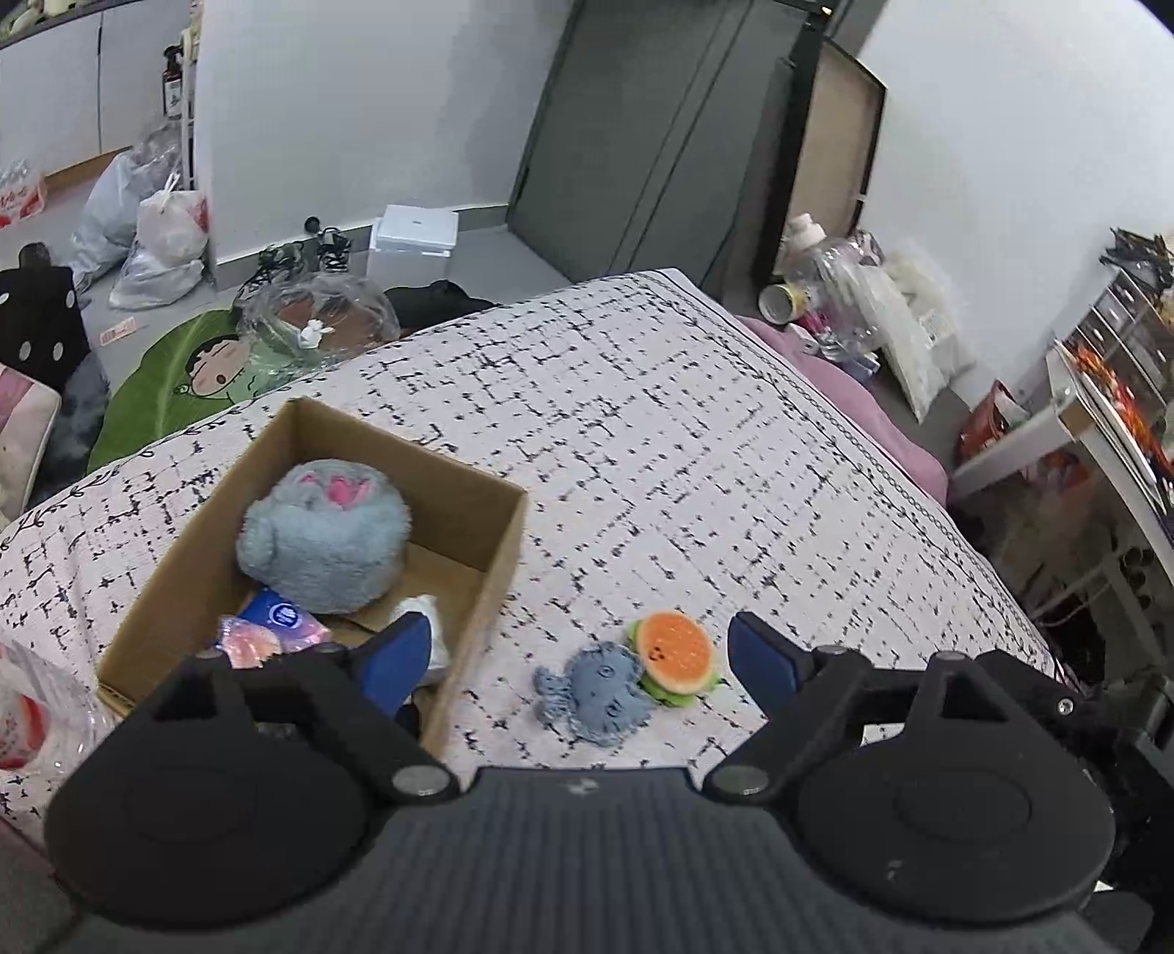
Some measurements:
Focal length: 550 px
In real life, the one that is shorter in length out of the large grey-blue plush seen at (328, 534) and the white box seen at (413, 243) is the large grey-blue plush.
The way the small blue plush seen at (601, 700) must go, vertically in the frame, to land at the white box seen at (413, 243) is up.
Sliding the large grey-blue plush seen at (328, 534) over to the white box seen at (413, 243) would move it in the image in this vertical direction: up.
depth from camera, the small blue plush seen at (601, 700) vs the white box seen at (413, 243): closer
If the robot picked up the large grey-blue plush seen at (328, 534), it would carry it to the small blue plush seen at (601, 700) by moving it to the right in the frame.
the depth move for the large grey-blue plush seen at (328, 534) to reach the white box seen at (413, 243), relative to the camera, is farther
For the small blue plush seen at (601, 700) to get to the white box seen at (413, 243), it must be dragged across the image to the left.
